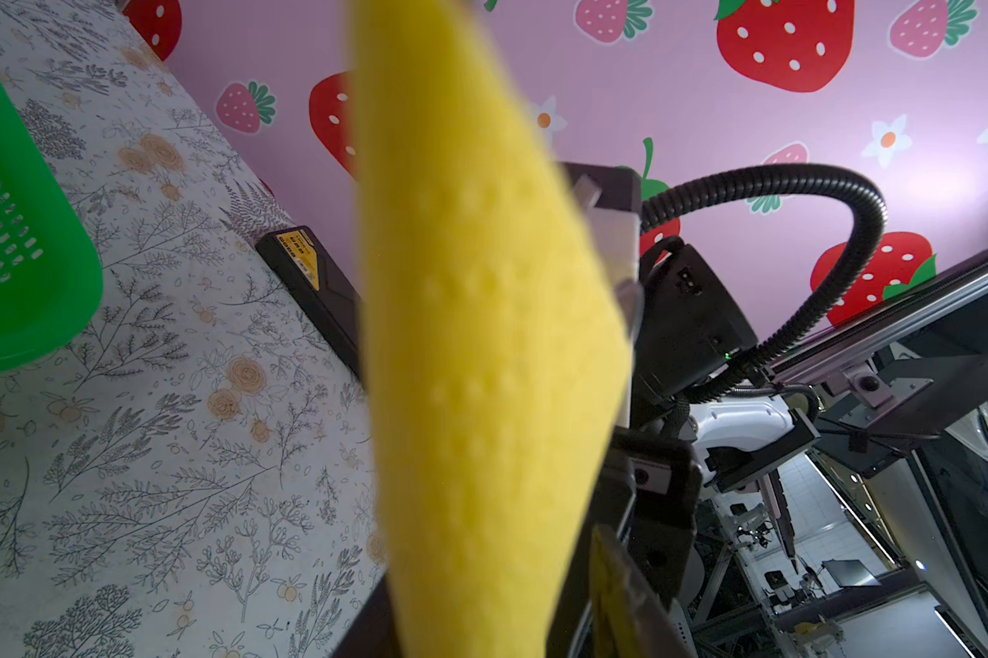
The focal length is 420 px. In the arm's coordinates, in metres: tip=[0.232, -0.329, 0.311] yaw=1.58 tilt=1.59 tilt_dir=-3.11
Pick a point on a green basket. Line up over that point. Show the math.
Green basket: at (14, 281)
Spot straight below the gripper: below the image
Offset right in the image ≈ -0.176 m
Offset up in the image ≈ 0.169 m
Image right, in the arm's axes = (cos(yaw), sin(yaw)) = (cos(1.58), sin(1.58)) = (-0.009, 1.000)
Image up, in the arm's axes = (-sin(yaw), cos(yaw)) = (-1.000, -0.009)
Move = offset right * image right + offset up * image up = -0.176 * (-0.009, 1.000) + 0.169 * (-1.000, -0.009) = (-0.167, -0.178) m
Goal = tip + move = (0.232, -0.329) + (-0.167, -0.178) = (0.065, -0.507) m
Distance to move = sqrt((-0.167)^2 + (-0.178)^2) = 0.244 m
Lined up before moving (within 0.02 m)? 0.244 >= 0.02, so no
